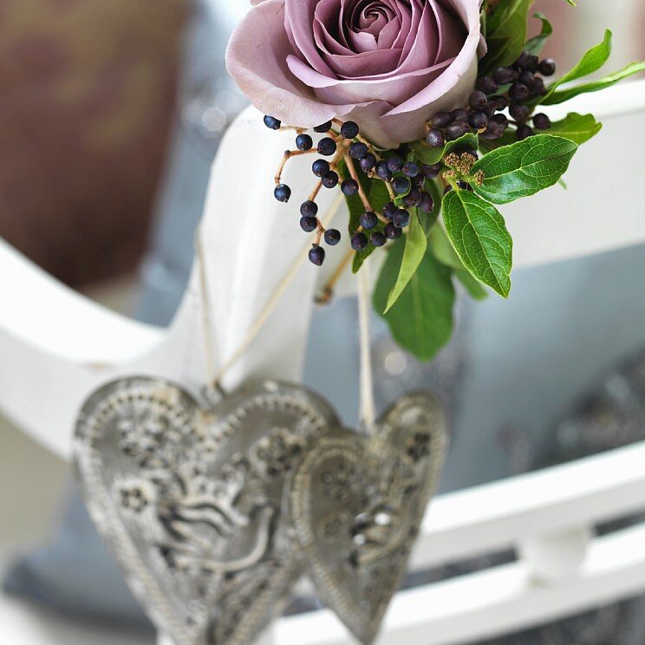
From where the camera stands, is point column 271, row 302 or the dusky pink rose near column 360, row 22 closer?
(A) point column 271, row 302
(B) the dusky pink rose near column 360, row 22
(B) the dusky pink rose near column 360, row 22
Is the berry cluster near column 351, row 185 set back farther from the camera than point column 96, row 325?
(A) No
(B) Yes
(A) No
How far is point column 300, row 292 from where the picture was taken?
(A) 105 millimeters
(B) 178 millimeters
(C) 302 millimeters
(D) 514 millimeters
(D) 514 millimeters
